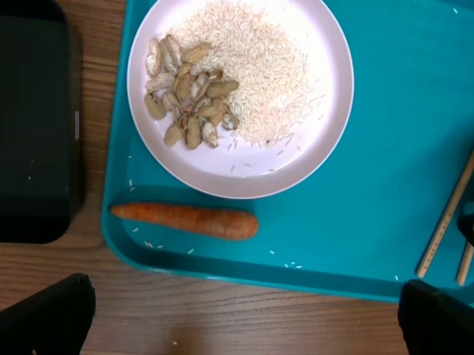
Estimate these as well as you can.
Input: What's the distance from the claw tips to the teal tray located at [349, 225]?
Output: About 245 mm
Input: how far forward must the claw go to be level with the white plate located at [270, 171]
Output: About 197 mm
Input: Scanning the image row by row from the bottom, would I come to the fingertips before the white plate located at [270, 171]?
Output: Yes
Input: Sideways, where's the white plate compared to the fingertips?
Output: Right: 20 mm
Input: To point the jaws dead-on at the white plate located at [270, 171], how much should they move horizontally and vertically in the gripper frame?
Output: Right: 20 mm, down: 52 mm
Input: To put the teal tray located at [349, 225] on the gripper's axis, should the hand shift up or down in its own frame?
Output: Down
